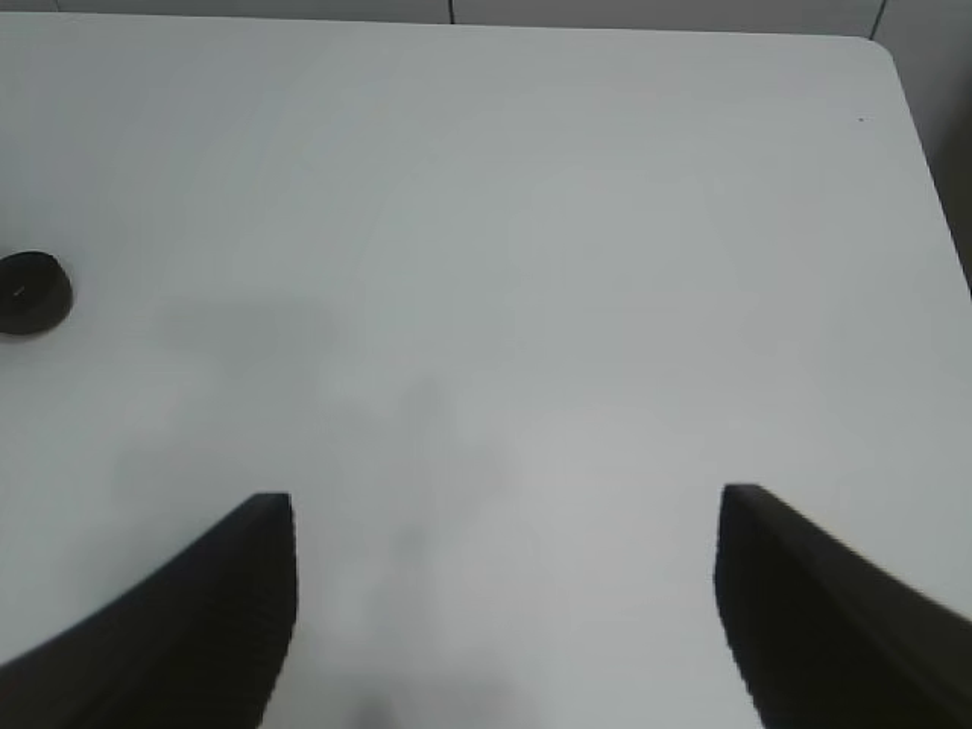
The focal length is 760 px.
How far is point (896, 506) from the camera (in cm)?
37.8
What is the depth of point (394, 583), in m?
0.35
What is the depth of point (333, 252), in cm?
46.1
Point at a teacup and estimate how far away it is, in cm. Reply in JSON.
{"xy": [31, 293], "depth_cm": 41.7}
